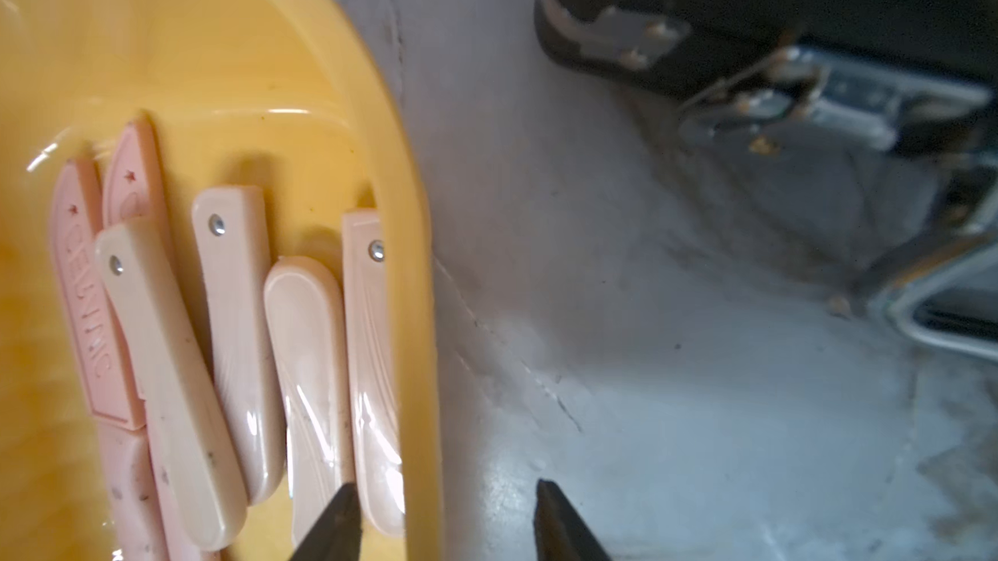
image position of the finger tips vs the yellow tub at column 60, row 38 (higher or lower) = Lower
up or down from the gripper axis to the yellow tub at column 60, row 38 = Up
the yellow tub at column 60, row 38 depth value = 11 cm
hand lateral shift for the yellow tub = Left: 11 cm
